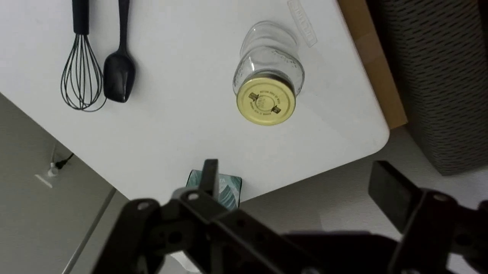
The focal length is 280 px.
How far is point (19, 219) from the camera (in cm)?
87.8
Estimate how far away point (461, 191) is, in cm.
65.7
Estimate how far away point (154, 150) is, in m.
0.600
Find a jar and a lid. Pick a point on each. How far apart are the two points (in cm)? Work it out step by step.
Jar: pixel (270, 74), depth ≈ 29.5 cm
Lid: pixel (265, 93), depth ≈ 30.3 cm
Gap in the image plane ≈ 1.9 cm
Depth gap = 30.3 − 29.5 = 0.8 cm
Straight-line distance = √(gap in the image plane² + depth gap²) = √(1.9² + 0.8²) = 2.1 cm
